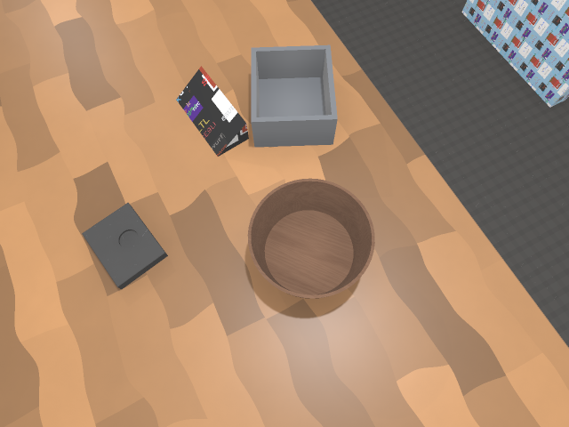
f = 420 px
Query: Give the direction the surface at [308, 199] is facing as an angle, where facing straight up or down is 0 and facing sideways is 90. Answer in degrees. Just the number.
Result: 78
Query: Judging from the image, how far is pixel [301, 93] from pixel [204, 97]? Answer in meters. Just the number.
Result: 0.116
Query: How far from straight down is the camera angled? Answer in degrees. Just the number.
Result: 23
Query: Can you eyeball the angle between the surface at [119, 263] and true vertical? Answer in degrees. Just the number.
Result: 90
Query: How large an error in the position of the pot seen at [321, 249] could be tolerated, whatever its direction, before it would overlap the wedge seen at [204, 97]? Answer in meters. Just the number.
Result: 0.099
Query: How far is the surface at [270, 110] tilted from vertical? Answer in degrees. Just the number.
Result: 90
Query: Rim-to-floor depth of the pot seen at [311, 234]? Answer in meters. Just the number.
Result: 0.047
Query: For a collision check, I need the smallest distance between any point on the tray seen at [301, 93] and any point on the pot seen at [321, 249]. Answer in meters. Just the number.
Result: 0.072
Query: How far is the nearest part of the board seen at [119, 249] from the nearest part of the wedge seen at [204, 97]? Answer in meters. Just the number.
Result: 0.107
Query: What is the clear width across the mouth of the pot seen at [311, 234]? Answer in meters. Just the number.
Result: 0.109
